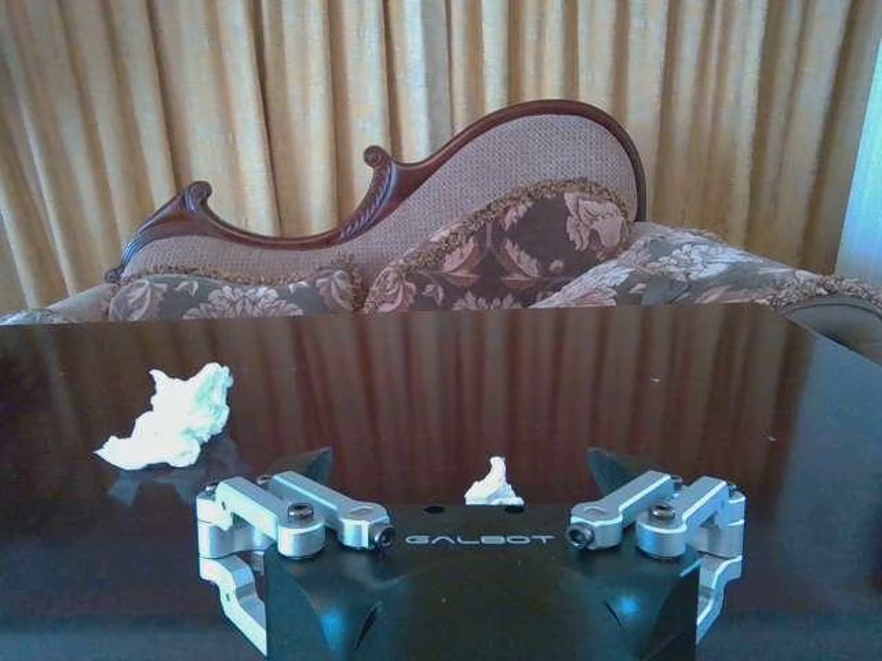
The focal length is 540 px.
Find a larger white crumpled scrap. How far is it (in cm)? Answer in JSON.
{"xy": [172, 417], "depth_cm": 30.1}
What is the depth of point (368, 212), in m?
1.673
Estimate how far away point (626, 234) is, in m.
1.408
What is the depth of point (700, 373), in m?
0.373
